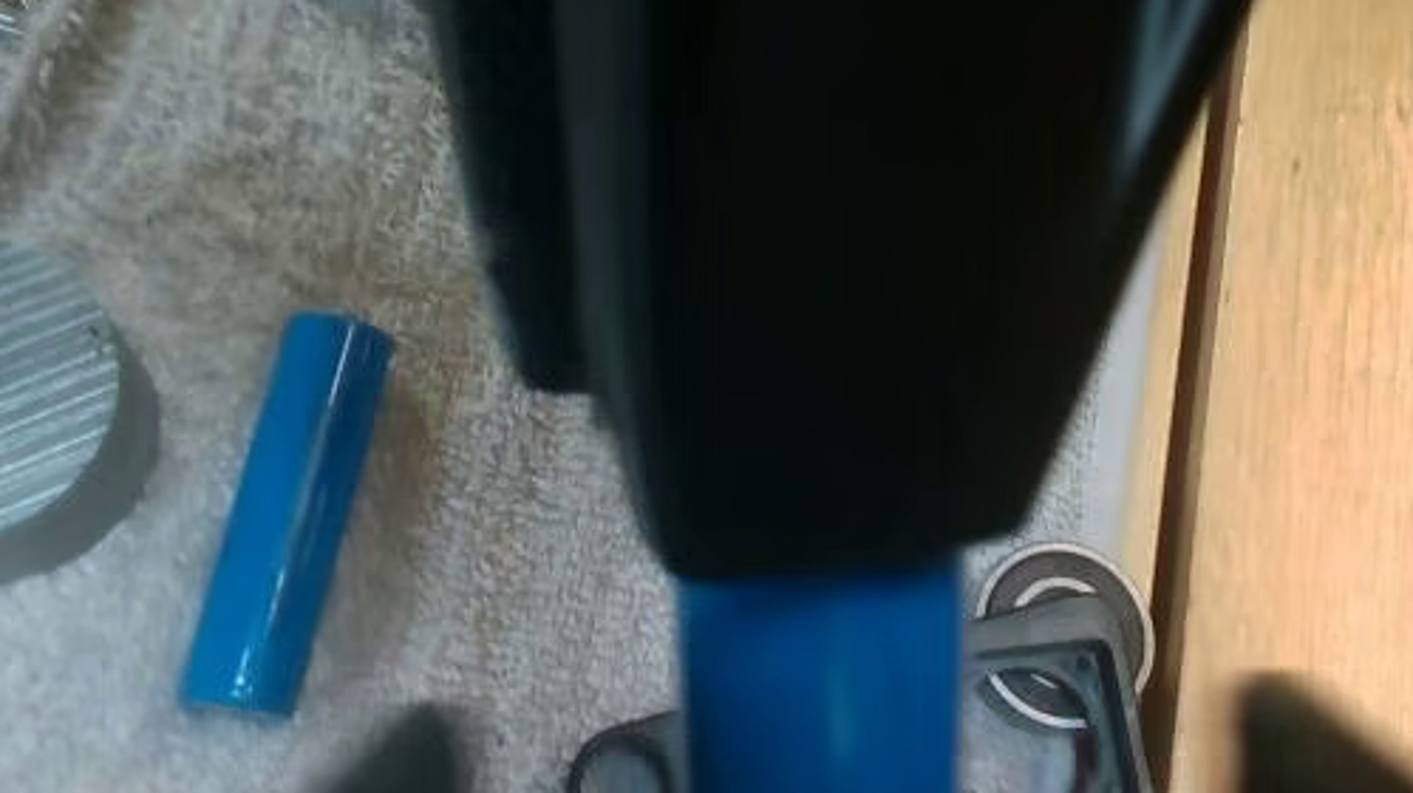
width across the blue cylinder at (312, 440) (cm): 1.8
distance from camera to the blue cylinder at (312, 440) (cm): 28.1
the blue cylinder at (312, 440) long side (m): 0.064
